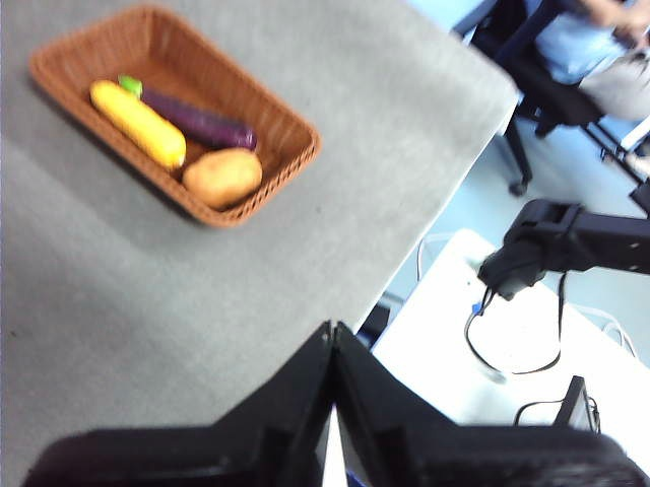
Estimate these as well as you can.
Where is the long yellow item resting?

It is in the brown basket, next to the dark purple eggplant-shaped item.

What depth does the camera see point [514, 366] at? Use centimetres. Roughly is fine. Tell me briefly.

Roughly 58 centimeters.

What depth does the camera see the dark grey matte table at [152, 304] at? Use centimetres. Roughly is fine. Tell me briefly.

48 centimeters.

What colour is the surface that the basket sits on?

The surface is grey.

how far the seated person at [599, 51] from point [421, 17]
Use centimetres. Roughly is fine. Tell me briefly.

Around 82 centimeters, point to point.

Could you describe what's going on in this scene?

A brown basket holding a few vegetable-like items sits on a grey surface, with dark gripper fingers reaching in from the bottom of the view. To the right is a white surface with cables and a black robot-like device, and part of a person and a black chair can be seen in the upper right corner.

